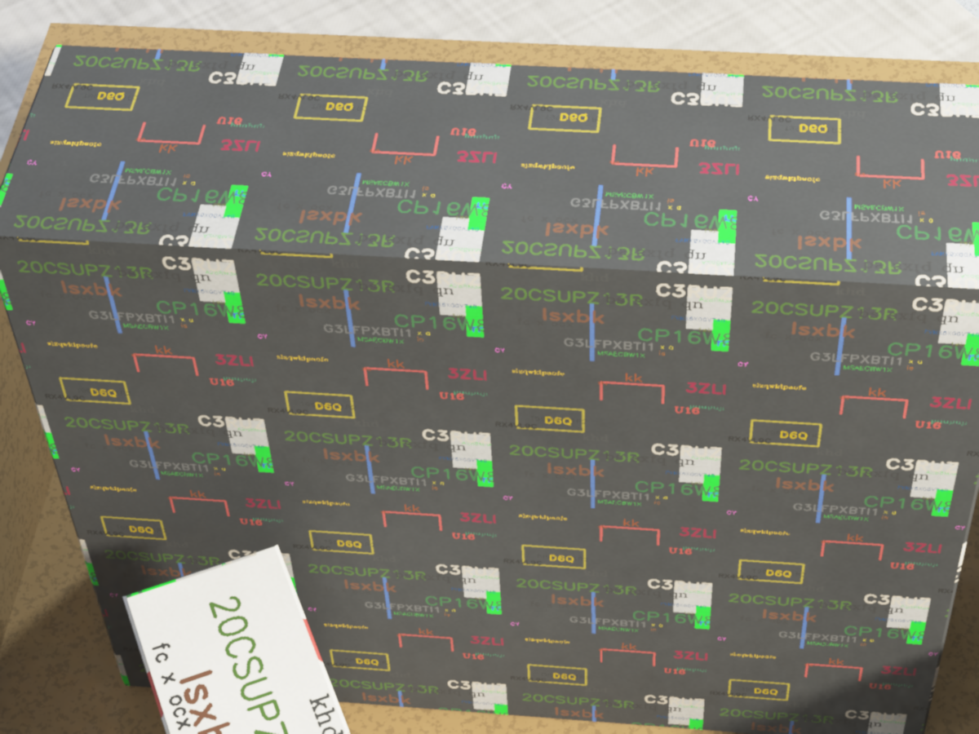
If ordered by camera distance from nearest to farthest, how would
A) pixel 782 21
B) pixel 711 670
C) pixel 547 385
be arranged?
pixel 547 385
pixel 711 670
pixel 782 21

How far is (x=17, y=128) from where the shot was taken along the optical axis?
0.587 metres

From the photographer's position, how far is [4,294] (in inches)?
17.25

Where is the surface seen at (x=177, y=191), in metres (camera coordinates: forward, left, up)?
(0.431, 0.064, 0.036)

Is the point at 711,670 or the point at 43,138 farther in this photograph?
the point at 711,670

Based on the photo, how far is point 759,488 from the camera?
458mm

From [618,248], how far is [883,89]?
0.240 ft

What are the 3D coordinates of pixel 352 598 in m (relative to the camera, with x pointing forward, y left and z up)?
(0.509, 0.033, -0.056)

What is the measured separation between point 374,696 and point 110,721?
70mm

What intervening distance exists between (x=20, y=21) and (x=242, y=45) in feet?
0.519

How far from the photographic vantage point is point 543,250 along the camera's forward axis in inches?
16.37

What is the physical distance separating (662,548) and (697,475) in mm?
29

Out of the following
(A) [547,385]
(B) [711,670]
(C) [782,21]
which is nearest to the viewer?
(A) [547,385]

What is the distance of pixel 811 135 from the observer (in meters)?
0.435

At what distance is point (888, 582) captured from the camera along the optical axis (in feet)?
1.572

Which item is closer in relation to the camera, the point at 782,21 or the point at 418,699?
the point at 418,699

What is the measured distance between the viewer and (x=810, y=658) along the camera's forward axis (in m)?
0.506

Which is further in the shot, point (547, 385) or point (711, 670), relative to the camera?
point (711, 670)

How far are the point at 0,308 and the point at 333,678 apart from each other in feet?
0.427

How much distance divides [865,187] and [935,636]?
0.410ft

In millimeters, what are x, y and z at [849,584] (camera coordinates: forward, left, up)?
(481, -83, -50)

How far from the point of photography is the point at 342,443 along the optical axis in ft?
1.520

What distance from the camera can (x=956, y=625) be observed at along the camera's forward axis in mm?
554
